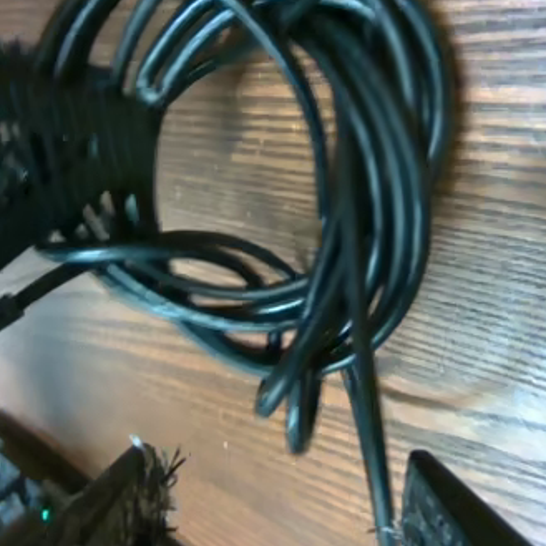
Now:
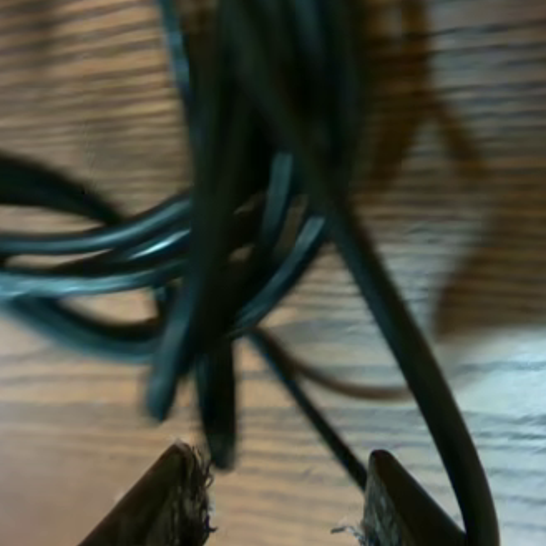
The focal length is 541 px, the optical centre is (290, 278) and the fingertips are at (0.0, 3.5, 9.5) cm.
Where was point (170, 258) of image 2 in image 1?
[286, 318]
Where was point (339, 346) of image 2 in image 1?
[406, 379]
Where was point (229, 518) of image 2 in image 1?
[306, 480]
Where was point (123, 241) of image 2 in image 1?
[259, 298]
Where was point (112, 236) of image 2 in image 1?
[252, 294]
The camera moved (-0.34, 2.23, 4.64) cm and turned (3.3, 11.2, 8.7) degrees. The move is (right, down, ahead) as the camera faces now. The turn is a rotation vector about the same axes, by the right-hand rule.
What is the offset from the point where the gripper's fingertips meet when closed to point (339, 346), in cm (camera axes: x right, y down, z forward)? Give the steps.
Same point in image 1: (406, 379)
Lens distortion: small
With the camera's turn undone = (406, 379) rotated by (-3.3, -11.2, -8.7) degrees = (316, 398)
Parallax in y = 398 - 346 = 52 px
Pixels from centre = 398 - 278 = 120 px
Depth = (focal length * move down - pixels from centre * move ahead) / parallax = (541 * 2.23 - 120 * 4.64) / 52 = (1206.43 - 556.8) / 52 = 649.63 / 52 = 12.5 cm
Right of the camera = (x - centre x) * depth / focal length = (339 - 290) * 12.5 / 541 = 1.1 cm
Down from the camera = (y - centre y) * depth / focal length = (346 - 278) * 12.5 / 541 = 1.6 cm
Offset = (right, down, depth) - fingertips = (1.1, 1.6, 12.5) - (0.0, 3.5, 9.5) = (1.1, -1.9, 3.0) cm
Would the fingertips close on that exact spot? no
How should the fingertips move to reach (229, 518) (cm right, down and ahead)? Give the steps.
Same point in image 1: (306, 480)
Lens distortion: small
With the camera's turn undone = (306, 480) rotated by (-3.3, -11.2, -8.7) degrees = (233, 521)
Parallax in x = 233 - 229 = 4 px, too small to triangulate
Depth ≈ 16.9 cm
Right of the camera = (x - centre x) * depth / focal length = (229 - 290) * 16.9 / 541 = -1.9 cm
Down from the camera = (y - centre y) * depth / focal length = (518 - 278) * 16.9 / 541 = 7.5 cm
Offset = (right, down, depth) - fingertips = (-1.9, 7.5, 16.9) - (0.0, 3.5, 9.5) = (-1.9, 4.0, 7.4) cm
Would the fingertips close on that exact spot? no
